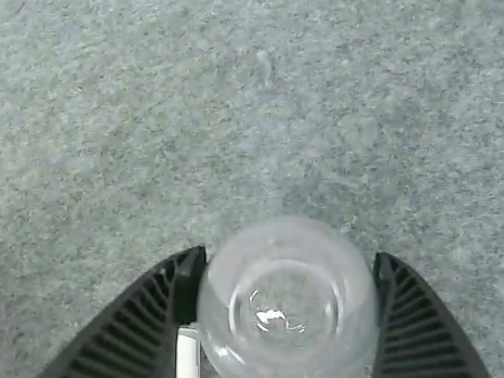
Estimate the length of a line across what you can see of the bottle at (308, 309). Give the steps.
True size ≈ 4.4 cm
Opposite edges: (198, 309), (376, 309)
Size in the image = 376 - 198 = 178 px
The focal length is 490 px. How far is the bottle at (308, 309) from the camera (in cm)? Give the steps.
Depth = focal length * true size / size in the image = 490 * 4.4 / 178 = 12.1 cm
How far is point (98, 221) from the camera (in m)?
0.292
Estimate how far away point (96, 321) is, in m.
0.100
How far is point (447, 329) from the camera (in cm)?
9.9
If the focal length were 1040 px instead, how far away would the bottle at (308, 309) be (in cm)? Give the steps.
Depth = focal length * true size / size in the image = 1040 * 4.4 / 178 = 25.7 cm
